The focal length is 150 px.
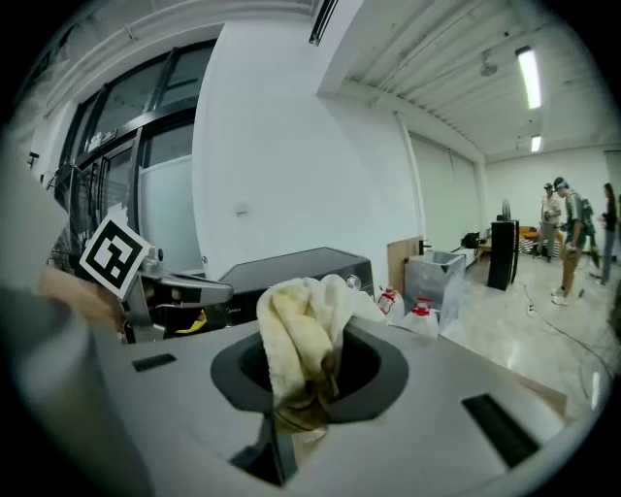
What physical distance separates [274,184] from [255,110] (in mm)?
745

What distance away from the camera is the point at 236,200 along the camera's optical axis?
101.0 cm

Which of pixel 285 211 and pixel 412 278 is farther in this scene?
pixel 412 278

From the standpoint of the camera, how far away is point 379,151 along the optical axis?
1.372 m

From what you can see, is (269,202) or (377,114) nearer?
(269,202)

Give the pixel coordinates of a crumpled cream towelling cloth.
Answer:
(297,335)

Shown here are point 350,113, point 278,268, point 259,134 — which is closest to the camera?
point 278,268

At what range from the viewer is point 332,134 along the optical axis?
3.930 feet

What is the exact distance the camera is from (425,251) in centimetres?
150.9

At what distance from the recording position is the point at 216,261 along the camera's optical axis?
98.7 centimetres

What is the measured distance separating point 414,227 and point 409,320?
4.035 feet

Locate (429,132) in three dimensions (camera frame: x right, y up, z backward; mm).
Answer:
(1966, 1856, -1741)

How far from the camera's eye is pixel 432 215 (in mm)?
1933

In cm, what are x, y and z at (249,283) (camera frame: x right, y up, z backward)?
(-20.6, -13.7, -44.2)

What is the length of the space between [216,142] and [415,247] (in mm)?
2262

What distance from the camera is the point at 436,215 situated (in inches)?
77.78

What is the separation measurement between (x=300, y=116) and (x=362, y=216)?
3.616 feet

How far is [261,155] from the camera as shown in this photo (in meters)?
1.035
